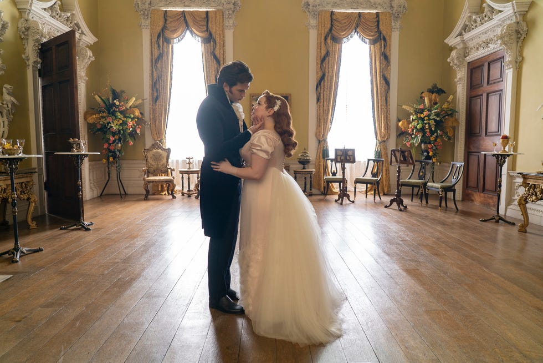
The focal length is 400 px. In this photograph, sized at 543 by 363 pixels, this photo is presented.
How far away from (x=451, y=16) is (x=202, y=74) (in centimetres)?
563

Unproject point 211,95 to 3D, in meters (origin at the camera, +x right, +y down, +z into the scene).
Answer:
(-0.39, -0.56, 2.63)

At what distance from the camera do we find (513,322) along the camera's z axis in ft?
8.45

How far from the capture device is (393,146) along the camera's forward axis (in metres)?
9.35

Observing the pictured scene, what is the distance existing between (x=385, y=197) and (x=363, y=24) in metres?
3.93

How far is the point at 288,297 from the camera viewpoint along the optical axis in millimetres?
2377

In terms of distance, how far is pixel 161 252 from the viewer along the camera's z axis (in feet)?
14.0

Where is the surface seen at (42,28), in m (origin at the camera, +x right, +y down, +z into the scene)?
(-3.59, -2.40, 6.32)

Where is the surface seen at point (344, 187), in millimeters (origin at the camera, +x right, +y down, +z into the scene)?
(1478, 117, 8125)

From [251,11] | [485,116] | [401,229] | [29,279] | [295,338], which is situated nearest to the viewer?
[295,338]

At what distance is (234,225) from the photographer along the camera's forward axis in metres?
2.79

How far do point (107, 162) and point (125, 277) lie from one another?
19.9 ft

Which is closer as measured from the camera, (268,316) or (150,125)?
(268,316)

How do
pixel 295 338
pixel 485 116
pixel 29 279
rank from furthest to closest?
pixel 485 116
pixel 29 279
pixel 295 338

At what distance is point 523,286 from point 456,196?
5.52 metres

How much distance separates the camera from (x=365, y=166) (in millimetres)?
9414

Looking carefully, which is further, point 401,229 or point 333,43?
point 333,43

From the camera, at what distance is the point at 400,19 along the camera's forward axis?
30.0 feet

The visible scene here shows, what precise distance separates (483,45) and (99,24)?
8.01 meters

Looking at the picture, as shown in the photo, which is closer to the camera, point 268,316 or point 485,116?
point 268,316

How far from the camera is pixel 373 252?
14.1 feet

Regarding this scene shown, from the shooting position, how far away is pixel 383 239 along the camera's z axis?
193 inches

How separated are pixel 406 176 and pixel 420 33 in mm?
3297
